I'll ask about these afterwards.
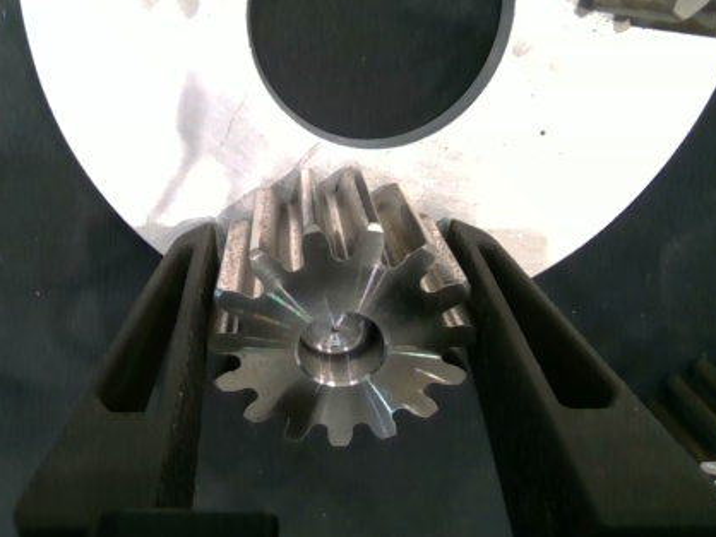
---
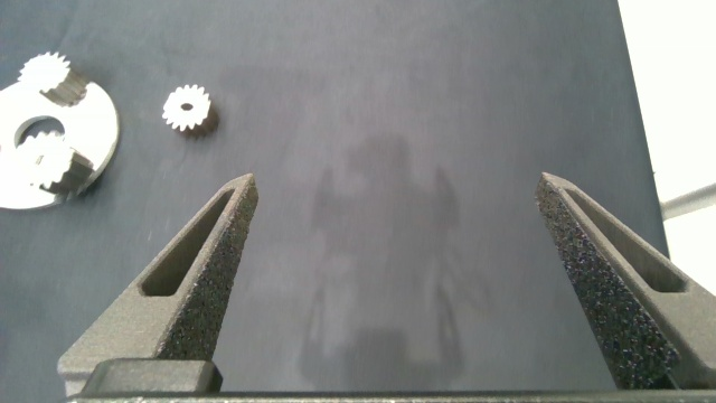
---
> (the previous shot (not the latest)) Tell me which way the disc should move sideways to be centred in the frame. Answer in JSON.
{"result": "left"}
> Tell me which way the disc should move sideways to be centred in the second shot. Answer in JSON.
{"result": "right"}
